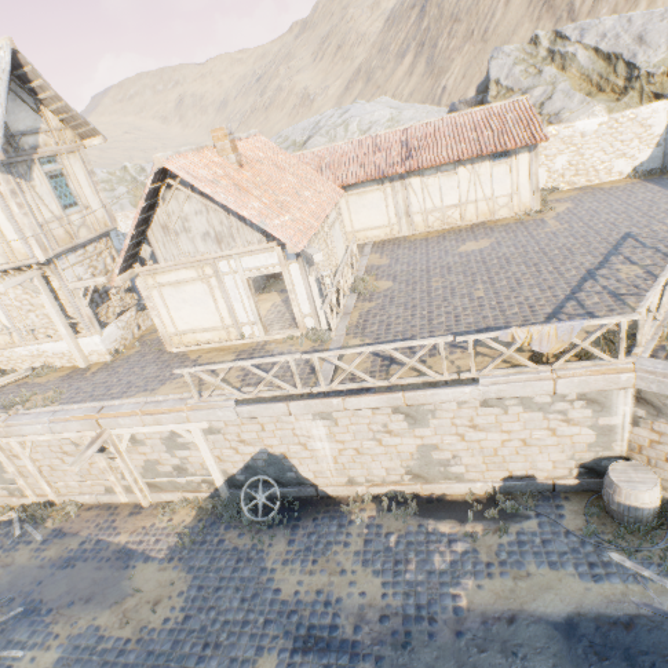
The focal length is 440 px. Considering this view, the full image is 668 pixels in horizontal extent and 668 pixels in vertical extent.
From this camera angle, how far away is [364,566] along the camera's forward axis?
33.2 feet

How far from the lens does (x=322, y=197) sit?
16.2 meters

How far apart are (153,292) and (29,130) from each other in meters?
6.53

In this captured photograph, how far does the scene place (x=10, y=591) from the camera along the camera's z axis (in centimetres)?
1180

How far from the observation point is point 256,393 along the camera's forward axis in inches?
442

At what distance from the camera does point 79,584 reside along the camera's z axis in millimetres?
11489

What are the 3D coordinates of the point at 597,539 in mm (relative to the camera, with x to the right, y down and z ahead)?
(5650, 4416, 9494)

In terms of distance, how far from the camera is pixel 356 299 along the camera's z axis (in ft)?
51.4

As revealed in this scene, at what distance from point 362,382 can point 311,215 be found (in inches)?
247

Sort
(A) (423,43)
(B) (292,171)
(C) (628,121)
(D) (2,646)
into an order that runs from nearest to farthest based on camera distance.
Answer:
(D) (2,646) → (B) (292,171) → (C) (628,121) → (A) (423,43)

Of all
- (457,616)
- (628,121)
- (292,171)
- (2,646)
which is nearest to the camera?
(457,616)

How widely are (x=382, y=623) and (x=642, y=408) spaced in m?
6.99

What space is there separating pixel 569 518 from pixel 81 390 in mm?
14418

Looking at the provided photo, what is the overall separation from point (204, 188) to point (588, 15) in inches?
1766

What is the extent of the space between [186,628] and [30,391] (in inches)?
379

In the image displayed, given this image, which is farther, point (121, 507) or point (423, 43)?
point (423, 43)

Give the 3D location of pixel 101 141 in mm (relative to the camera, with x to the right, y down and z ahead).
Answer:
(-8560, -7076, 16170)

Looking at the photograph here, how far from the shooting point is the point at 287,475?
12238 mm

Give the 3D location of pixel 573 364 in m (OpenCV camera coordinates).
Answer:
(5.04, 0.64, 9.33)

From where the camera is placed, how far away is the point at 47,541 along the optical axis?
1315cm

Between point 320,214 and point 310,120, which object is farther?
point 310,120

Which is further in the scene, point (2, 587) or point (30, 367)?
point (30, 367)

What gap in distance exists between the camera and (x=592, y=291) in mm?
12341
